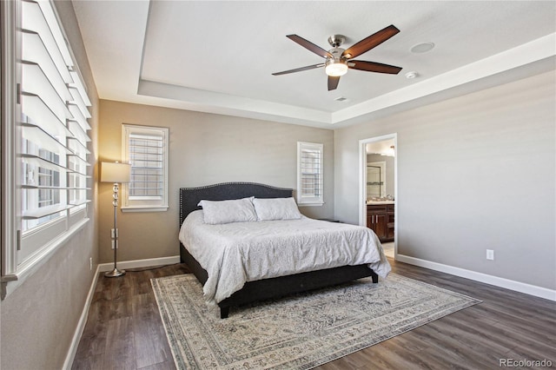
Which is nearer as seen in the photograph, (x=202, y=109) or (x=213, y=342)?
(x=213, y=342)

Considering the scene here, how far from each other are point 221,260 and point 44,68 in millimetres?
1933

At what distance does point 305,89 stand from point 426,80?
5.40ft

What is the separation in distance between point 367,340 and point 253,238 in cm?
132

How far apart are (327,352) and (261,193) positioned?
3.42m

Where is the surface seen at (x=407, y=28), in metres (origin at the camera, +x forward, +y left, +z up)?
(2.75, -1.20, 1.45)

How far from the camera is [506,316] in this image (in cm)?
277

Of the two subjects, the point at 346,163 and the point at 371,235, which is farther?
the point at 346,163

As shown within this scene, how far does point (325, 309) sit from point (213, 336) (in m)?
1.10

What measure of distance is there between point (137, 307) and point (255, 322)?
126 cm

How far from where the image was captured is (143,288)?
3.50 meters

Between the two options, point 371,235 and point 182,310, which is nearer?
point 182,310

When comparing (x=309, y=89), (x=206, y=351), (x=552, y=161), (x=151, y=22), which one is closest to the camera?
(x=206, y=351)

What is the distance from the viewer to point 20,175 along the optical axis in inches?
39.6

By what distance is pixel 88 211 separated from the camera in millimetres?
2971

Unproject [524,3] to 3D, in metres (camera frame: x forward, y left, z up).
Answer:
(2.38, -1.96, 1.45)

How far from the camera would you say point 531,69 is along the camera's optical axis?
317cm

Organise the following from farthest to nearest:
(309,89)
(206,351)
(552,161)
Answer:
(309,89) → (552,161) → (206,351)

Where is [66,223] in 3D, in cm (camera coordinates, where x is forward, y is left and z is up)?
(182, 129, -24)

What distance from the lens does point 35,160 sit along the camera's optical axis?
1.12 meters

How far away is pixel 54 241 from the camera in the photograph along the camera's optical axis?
152 cm

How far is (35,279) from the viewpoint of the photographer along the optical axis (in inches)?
48.8

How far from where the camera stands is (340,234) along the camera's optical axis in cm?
341
